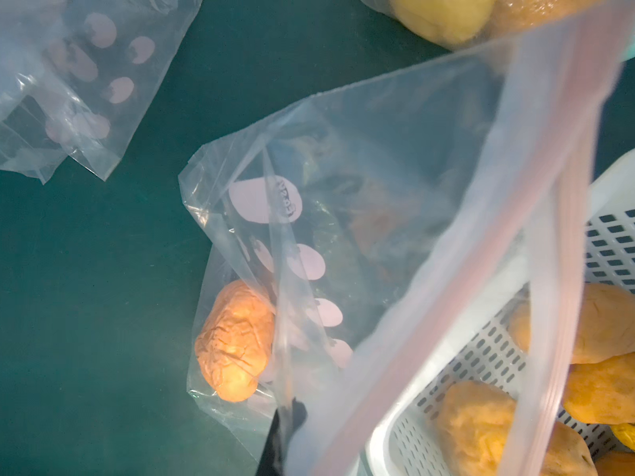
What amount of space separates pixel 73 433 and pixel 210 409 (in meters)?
0.133

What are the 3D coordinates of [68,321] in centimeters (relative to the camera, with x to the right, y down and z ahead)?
(-22.9, 7.1, 21.6)

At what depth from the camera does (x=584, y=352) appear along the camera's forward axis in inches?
9.18

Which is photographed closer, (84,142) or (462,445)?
(84,142)

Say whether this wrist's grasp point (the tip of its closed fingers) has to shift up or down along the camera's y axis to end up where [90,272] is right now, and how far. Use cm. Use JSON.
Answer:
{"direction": "up", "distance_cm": 2.7}

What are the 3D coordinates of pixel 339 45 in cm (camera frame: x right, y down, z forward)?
(1.7, -15.7, 24.8)

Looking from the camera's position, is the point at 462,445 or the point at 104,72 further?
the point at 462,445

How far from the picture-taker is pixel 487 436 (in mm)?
223

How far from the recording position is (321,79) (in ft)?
0.809

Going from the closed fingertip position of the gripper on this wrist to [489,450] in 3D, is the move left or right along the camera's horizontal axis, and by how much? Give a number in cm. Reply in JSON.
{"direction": "right", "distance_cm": 14.5}

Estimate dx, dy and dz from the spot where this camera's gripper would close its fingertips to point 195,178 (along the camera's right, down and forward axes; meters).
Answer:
(-0.100, -0.106, 0.140)

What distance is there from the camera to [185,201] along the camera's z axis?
0.230m

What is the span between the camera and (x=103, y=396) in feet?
0.730

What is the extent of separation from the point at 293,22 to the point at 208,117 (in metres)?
0.106

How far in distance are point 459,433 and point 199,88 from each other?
1.188ft

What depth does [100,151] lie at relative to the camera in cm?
21.4

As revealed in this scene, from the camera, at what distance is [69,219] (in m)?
0.214

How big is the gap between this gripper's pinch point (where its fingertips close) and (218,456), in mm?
226

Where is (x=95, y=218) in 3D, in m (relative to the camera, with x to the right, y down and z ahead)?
(-0.198, -0.016, 0.217)

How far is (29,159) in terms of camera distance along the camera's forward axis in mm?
206

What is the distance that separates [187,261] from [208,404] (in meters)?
0.130

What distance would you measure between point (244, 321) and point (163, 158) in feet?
0.496

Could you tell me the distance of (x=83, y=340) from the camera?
21.8 cm

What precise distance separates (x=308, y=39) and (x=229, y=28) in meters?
0.068
